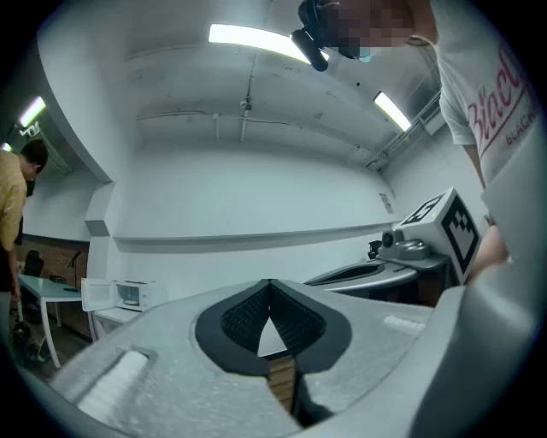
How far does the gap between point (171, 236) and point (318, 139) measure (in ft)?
9.128

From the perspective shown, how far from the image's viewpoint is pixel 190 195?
4.541ft

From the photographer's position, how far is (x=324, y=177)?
86.24 inches

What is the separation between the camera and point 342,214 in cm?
196.0

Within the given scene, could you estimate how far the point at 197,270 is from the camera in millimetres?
1231

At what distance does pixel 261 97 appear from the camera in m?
1.516

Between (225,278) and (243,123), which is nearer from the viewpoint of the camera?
(225,278)

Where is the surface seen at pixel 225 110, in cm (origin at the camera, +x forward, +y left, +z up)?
(155.2, 71.2, 160.7)

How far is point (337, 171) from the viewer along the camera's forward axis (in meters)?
2.410

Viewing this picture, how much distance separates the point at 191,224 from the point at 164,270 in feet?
2.029

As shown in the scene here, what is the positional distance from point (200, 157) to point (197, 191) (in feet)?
1.960

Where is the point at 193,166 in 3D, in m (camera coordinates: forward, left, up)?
(1.553, 1.088, 0.706)

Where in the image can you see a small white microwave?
(129, 296)

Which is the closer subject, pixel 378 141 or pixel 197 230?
pixel 197 230

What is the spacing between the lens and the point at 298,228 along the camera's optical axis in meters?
1.617

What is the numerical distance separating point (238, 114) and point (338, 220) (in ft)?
7.274

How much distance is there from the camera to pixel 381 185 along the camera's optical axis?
290.6cm

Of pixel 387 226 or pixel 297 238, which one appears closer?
pixel 297 238
